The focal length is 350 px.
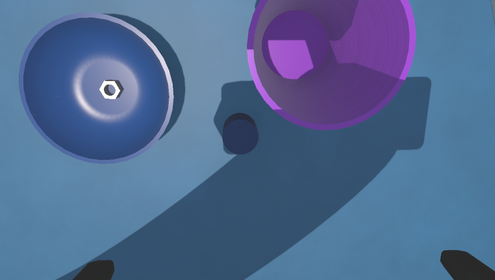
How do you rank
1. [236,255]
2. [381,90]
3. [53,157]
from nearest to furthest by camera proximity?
[381,90]
[53,157]
[236,255]

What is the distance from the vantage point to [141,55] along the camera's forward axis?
24.7 cm

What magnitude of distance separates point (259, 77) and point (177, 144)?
0.130 m

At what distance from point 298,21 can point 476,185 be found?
208mm

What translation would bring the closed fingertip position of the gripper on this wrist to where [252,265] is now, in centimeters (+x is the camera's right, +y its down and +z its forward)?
(-0.4, 7.6, 20.9)

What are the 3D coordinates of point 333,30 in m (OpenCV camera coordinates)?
(0.060, -0.076, 0.241)

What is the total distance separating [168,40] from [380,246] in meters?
0.251

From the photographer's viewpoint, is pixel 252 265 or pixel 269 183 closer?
pixel 269 183

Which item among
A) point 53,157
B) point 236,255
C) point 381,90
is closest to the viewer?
point 381,90

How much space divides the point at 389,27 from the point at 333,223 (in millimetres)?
182

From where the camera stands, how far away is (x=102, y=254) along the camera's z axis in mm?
301

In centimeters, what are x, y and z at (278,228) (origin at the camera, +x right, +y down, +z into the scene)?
(2.7, 7.7, 30.1)

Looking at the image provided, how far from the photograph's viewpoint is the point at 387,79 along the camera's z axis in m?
0.175

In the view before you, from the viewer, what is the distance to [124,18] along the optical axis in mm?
250

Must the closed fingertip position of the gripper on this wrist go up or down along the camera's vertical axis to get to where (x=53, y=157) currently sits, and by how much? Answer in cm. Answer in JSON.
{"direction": "up", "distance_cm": 2.2}

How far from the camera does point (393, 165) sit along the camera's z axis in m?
0.290

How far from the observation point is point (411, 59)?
0.164 m

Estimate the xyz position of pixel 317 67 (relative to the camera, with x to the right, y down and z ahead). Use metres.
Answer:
(0.053, -0.055, 0.261)

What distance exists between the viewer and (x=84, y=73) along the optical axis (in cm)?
25.5

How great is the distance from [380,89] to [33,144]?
256 millimetres

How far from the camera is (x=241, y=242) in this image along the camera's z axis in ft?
0.997

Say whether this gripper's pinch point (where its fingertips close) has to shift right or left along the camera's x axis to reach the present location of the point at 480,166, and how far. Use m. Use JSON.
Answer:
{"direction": "right", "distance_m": 0.188}

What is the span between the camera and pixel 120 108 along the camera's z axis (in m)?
0.263

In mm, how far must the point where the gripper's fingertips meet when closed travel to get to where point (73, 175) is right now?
233

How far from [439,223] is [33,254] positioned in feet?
1.167
